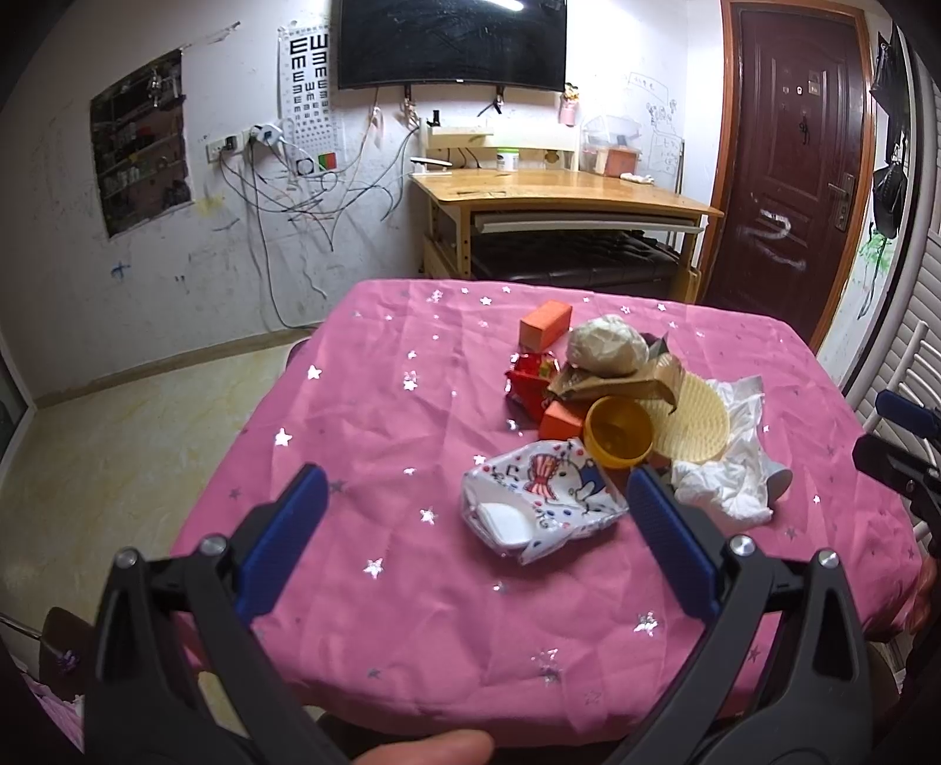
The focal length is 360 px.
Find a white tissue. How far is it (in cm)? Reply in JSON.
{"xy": [730, 484], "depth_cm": 13.1}
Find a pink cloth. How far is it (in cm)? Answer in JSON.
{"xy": [452, 636], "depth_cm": 12.9}
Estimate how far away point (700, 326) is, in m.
0.345
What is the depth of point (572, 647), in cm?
12.2
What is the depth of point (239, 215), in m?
1.199
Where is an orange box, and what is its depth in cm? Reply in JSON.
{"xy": [540, 328], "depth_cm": 29.2}
